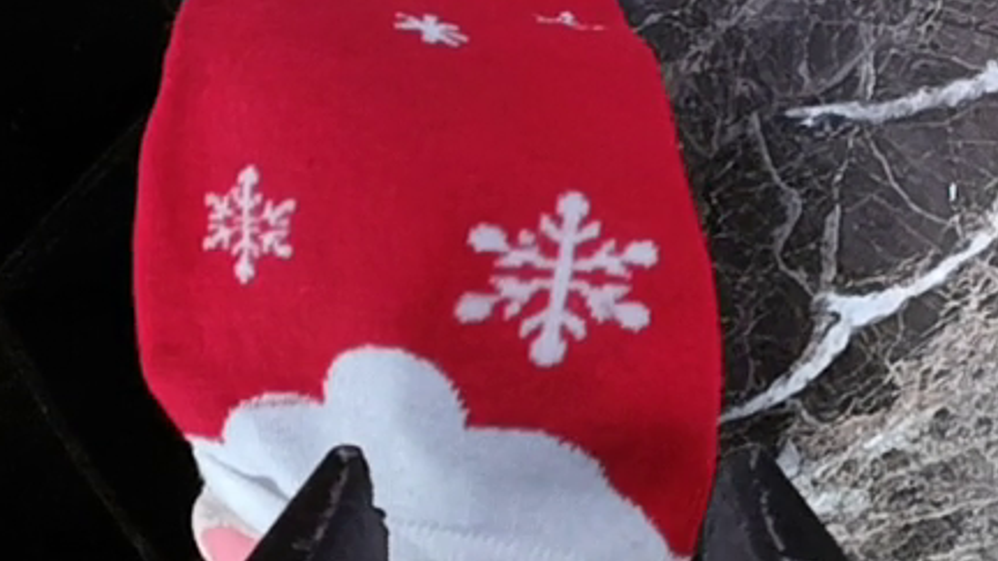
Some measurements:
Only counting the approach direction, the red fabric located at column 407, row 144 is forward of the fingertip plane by 1.5 in.
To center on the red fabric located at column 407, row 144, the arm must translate left.
